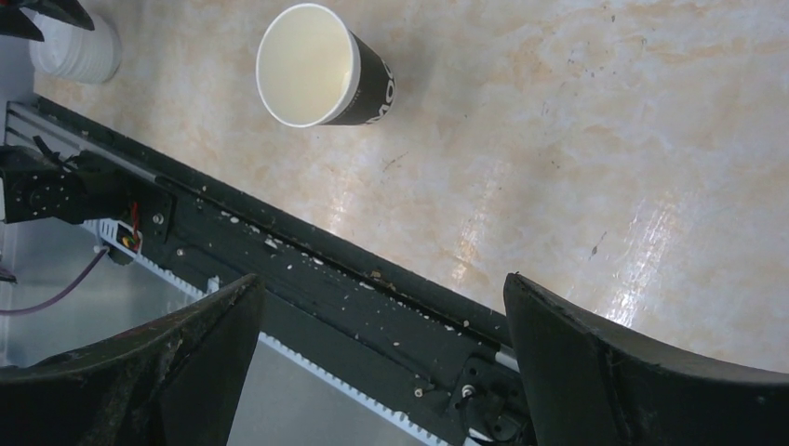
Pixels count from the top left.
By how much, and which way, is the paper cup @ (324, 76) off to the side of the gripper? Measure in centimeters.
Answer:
6.2cm left
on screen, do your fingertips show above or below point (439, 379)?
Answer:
above
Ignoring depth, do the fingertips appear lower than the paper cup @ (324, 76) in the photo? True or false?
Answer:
true
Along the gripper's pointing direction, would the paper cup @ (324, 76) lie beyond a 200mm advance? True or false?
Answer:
true
